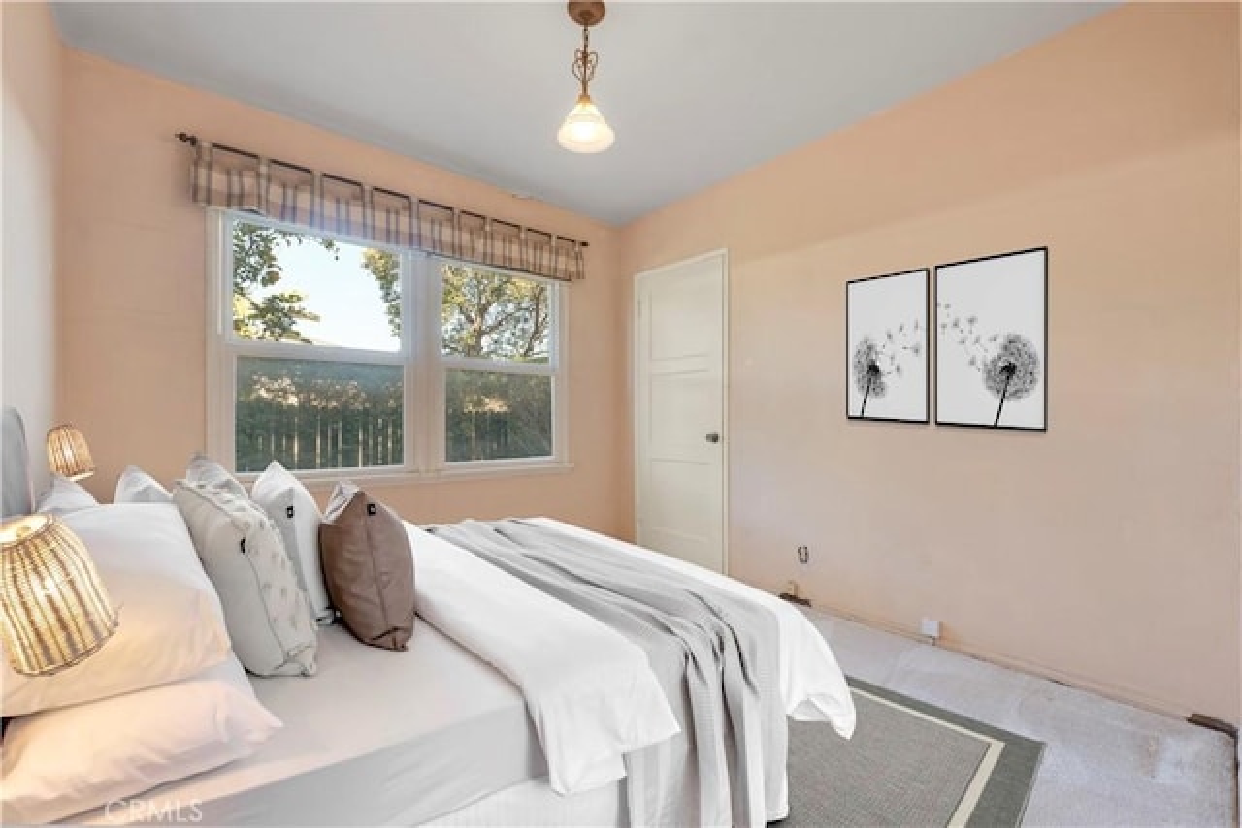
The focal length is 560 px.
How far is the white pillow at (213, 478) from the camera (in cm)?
163.3
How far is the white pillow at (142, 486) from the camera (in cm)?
159.0
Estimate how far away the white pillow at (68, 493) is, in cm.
145.8
